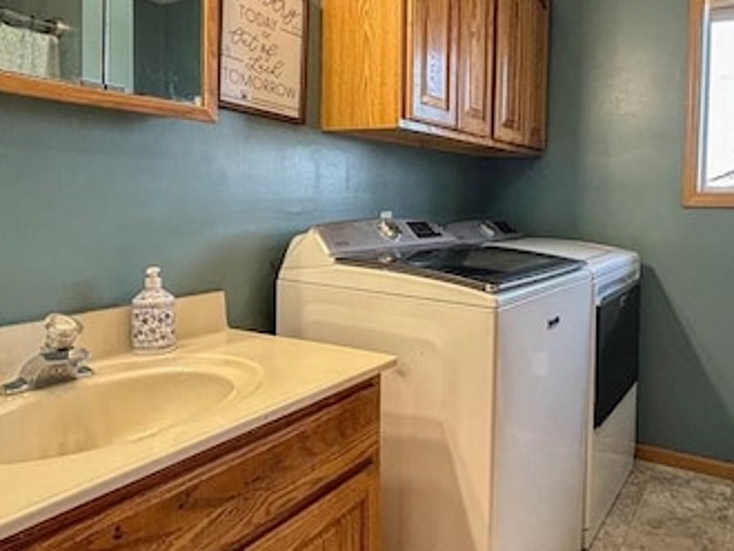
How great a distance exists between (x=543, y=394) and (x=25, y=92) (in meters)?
1.31

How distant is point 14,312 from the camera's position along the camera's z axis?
3.84 ft

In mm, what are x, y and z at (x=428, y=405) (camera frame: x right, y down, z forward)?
(159, 300, 1361)

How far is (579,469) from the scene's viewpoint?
1.75 meters

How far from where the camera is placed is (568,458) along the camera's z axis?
1.66 metres

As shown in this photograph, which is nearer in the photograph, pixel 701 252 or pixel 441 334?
pixel 441 334

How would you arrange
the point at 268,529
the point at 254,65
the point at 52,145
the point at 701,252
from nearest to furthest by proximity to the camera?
the point at 268,529 → the point at 52,145 → the point at 254,65 → the point at 701,252

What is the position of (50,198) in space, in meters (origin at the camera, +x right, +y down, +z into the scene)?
(-0.60, -0.16, 1.20)

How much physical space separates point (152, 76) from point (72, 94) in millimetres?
192

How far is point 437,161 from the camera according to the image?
2.36 m

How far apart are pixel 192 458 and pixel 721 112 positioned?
236cm

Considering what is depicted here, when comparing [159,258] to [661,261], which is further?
[661,261]

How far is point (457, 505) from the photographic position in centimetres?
134

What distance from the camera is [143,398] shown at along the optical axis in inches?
46.8

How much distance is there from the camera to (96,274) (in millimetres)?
1285

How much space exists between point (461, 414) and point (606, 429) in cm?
94

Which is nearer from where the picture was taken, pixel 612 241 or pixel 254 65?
pixel 254 65

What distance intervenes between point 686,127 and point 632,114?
9.3 inches

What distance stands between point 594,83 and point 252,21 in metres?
1.61

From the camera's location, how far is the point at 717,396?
2237mm

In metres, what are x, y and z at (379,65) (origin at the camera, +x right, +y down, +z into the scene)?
(0.05, -0.63, 1.62)

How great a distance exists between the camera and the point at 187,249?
4.79ft

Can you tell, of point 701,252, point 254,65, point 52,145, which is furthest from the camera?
point 701,252
